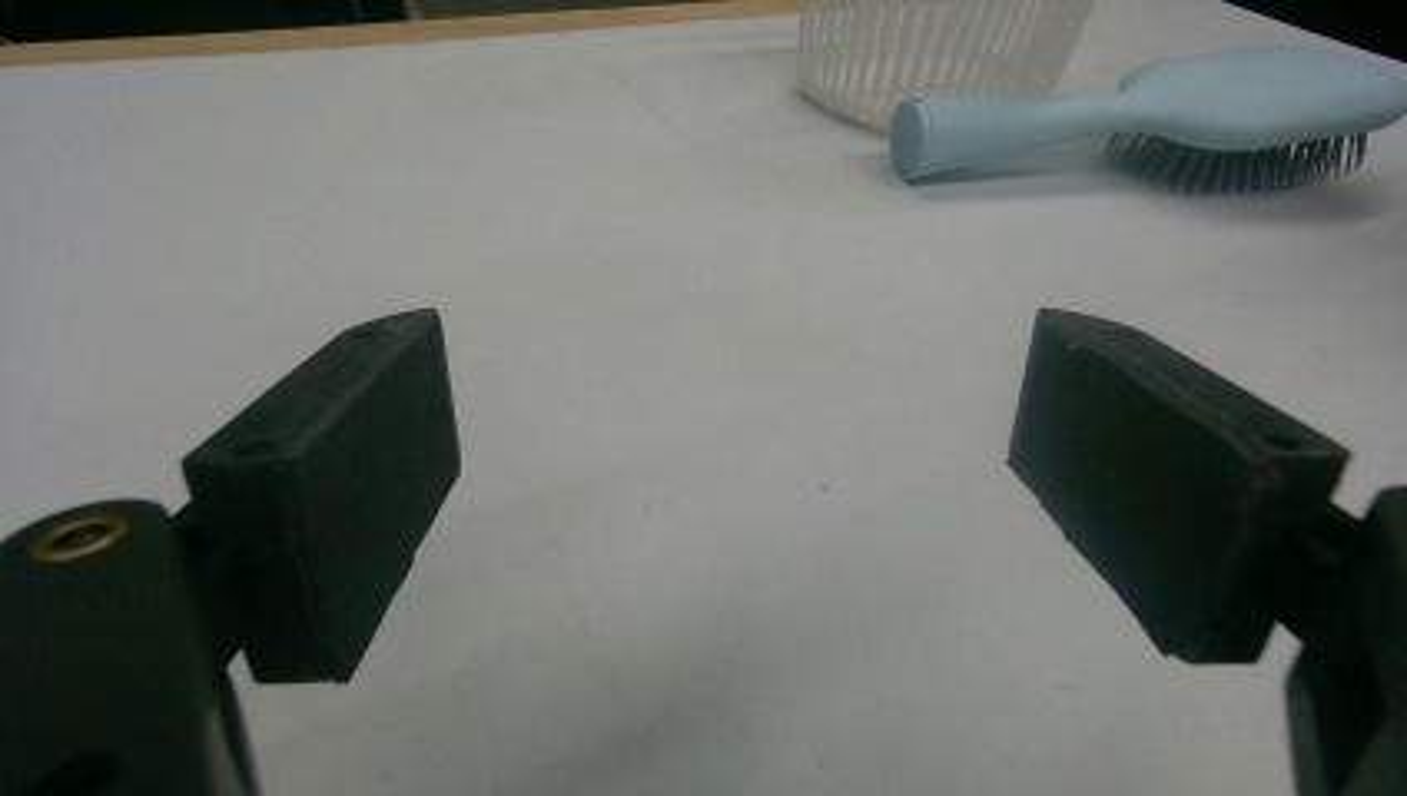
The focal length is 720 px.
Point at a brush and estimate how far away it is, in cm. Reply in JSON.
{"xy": [1249, 121], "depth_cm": 28.6}
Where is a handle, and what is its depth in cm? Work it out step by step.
Location: (954, 134)
Opposite edges: (889, 143), (1118, 104)
Span in the image = √((1118 − 889)² + (143 − 104)²) = 232 px
Actual span ≈ 9.6 cm
Depth = focal length × actual span ÷ span in the image = 720 × 9.6 ÷ 232 = 29.8 cm
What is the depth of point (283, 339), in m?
0.186
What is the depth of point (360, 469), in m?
0.079
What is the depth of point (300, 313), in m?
0.195
